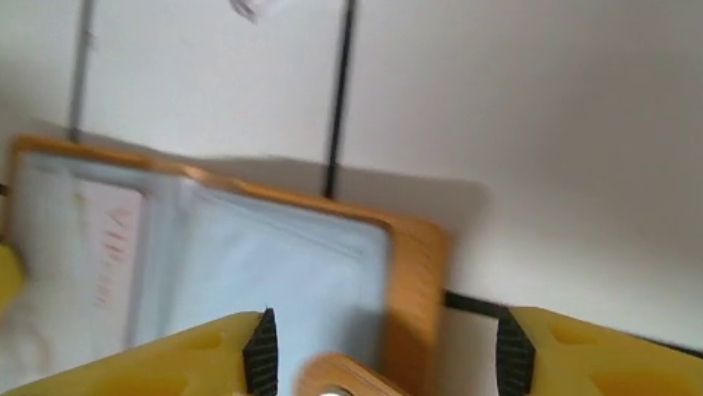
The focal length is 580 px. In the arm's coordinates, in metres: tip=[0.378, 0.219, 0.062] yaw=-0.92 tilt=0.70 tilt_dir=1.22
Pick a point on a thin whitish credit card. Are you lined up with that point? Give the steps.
Thin whitish credit card: pixel (113, 209)
Spot straight below the gripper: (471, 290)
Error right in the image ≈ -0.113 m
Error up in the image ≈ 0.020 m
Image right, in the arm's axes = (cos(yaw), sin(yaw)) = (cos(-0.92), sin(-0.92)) = (0.606, -0.796)
Image up, in the arm's axes = (-sin(yaw), cos(yaw)) = (0.796, 0.606)
Move = error right × image right + error up × image up = -0.113 × (0.606, -0.796) + 0.020 × (0.796, 0.606) = (-0.053, 0.102) m
New position = tip + move = (0.378, 0.219) + (-0.053, 0.102) = (0.325, 0.321) m
Distance to move = √((-0.053)² + 0.102²) = 0.115 m
Lined up (within 0.02 m)? 0.115 ≥ 0.02, so no
